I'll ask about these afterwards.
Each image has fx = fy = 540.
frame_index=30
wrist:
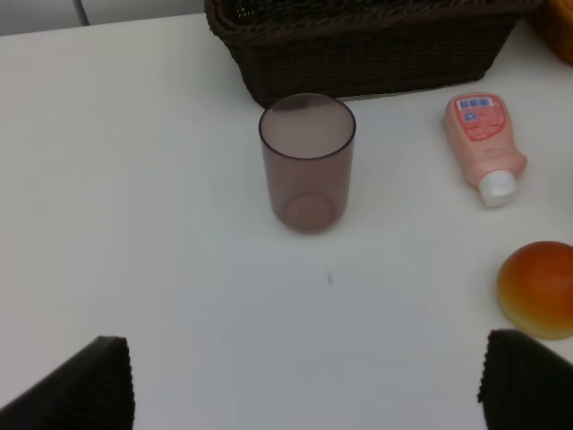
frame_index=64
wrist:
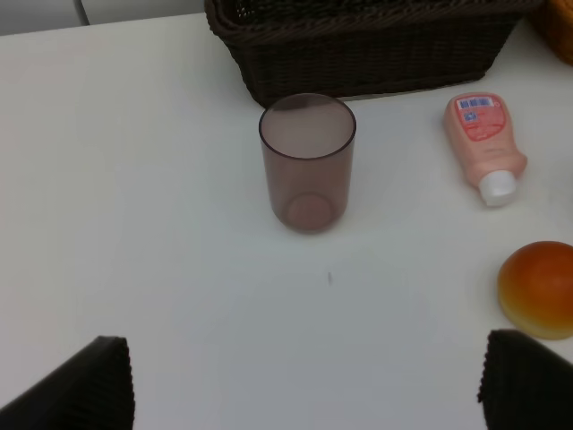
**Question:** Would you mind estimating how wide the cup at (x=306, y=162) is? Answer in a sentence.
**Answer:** My estimate is 2.4 inches.

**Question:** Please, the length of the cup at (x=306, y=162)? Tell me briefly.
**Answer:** About 4.2 inches.

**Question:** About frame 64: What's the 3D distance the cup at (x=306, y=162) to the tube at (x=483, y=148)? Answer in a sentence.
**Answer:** The distance is about 6.7 inches.

